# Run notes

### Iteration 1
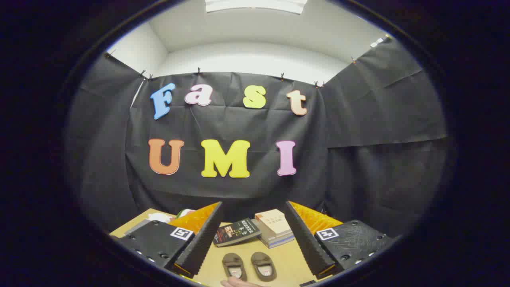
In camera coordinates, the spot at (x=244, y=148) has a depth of 95.8 centimetres.
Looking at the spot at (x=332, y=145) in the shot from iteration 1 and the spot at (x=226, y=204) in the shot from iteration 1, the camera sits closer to the spot at (x=226, y=204) in the shot from iteration 1.
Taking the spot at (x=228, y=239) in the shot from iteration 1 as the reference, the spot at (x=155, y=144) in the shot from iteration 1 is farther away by 34.5 centimetres.

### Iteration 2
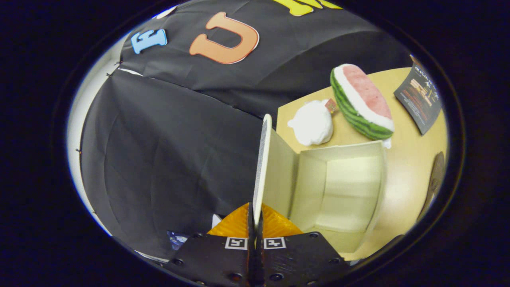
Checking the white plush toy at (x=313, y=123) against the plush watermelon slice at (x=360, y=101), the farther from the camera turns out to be the white plush toy.

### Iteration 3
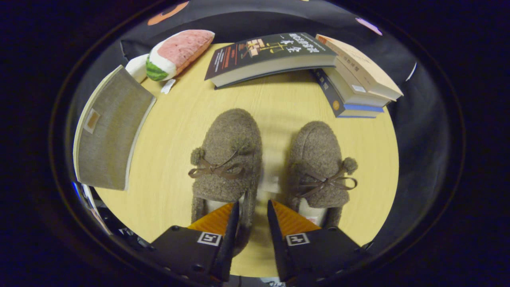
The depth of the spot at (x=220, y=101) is 23.9 centimetres.
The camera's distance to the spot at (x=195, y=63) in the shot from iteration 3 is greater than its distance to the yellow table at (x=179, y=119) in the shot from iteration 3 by 6.8 centimetres.
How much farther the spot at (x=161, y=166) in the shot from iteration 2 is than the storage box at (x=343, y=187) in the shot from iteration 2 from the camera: 36.0 centimetres.
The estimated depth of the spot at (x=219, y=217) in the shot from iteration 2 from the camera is 85.8 centimetres.
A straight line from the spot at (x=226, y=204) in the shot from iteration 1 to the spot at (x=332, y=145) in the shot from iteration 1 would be 100.5 centimetres long.
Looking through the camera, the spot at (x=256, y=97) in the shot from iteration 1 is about 104.9 centimetres away.
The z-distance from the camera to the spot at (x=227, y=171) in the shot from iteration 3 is 12.6 centimetres.
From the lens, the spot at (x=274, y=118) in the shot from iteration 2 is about 92.8 centimetres away.
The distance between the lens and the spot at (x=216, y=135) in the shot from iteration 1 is 93.0 centimetres.
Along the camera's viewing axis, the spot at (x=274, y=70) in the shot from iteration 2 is 51.8 centimetres out.
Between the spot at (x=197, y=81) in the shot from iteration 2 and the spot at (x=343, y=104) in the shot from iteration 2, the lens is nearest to the spot at (x=343, y=104) in the shot from iteration 2.
